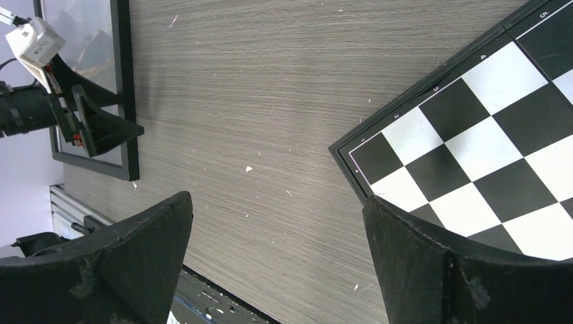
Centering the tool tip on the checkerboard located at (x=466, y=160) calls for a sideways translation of 14.2 cm right.
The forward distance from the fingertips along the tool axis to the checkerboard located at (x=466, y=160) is 6.2 cm.
